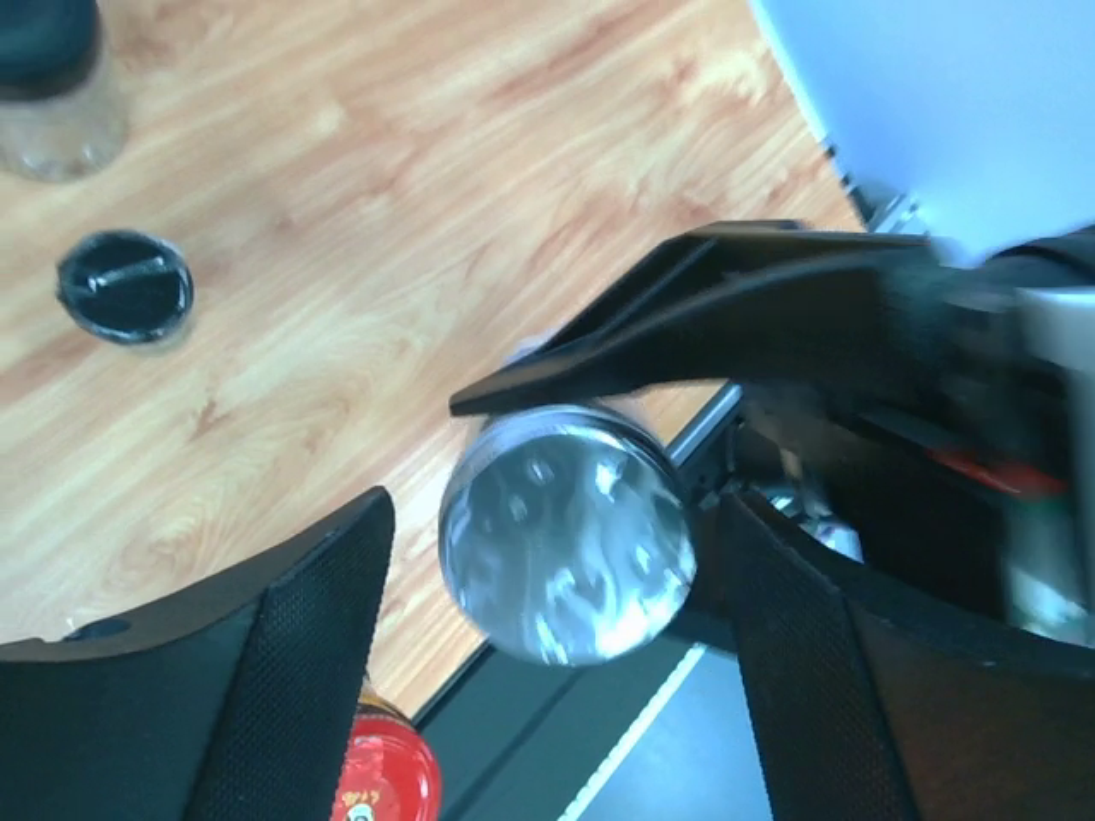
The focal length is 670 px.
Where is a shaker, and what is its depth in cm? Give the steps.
Pixel: (565, 539)
Endpoints: (543, 408), (585, 665)
Apparent size = sqrt((585 - 543)^2 + (665 - 408)^2) = 260 px
Real size: about 6.0 cm
Distance = focal length * real size / apparent size = 670 * 6.0 / 260 = 15.5 cm
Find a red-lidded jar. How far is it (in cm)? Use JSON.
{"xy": [389, 782], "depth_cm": 24.8}
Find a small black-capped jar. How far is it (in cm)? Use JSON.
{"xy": [62, 106], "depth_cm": 24.6}
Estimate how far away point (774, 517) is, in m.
0.123
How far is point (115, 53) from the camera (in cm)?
32.1
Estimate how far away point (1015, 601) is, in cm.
10.9
